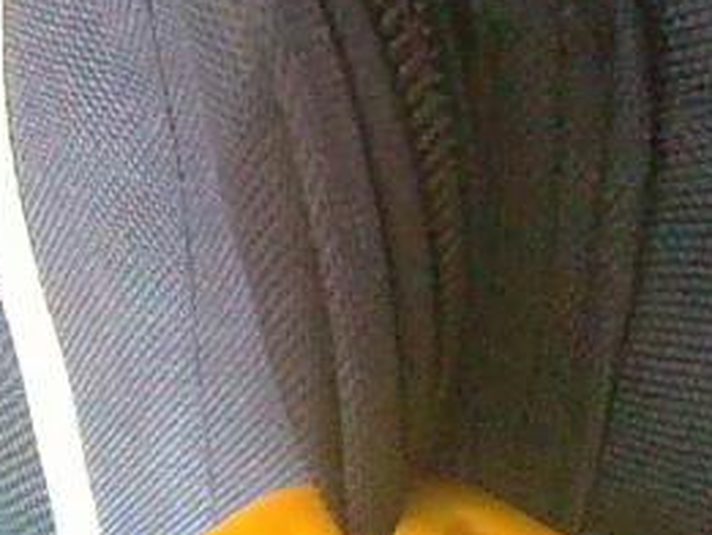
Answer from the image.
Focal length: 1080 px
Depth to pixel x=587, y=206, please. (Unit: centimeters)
8.1 cm
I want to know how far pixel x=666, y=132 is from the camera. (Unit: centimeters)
7.7 cm
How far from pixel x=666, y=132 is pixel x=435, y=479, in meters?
0.034 m
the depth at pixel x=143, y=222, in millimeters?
97 mm
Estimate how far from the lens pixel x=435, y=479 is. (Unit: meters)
0.090 m
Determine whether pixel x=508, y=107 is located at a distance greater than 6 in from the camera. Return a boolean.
False
